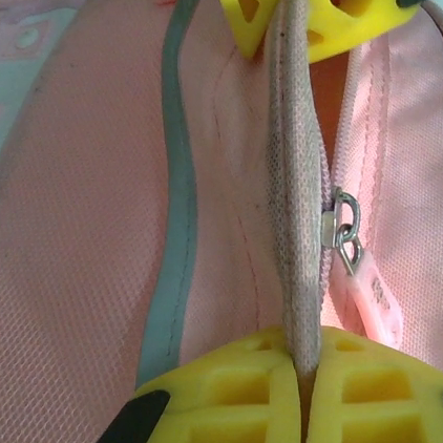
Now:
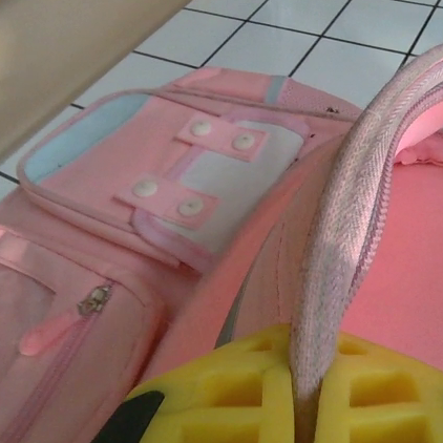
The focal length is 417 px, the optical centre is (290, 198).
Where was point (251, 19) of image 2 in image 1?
out of view
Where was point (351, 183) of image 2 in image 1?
moved
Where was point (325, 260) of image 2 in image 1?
moved
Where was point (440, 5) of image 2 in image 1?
out of view
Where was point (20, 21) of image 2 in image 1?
out of view
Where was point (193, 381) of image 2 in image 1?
on the gripper
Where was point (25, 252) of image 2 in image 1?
out of view
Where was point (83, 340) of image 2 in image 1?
out of view
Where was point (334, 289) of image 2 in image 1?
moved
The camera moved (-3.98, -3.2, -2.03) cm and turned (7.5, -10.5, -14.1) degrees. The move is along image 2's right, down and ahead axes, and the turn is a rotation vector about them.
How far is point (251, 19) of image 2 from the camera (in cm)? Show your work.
In image 1: out of view, so can't triangulate
Depth ≈ 50.4 cm
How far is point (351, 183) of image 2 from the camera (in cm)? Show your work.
In image 1: it moved, so can't triangulate
Depth ≈ 7.8 cm
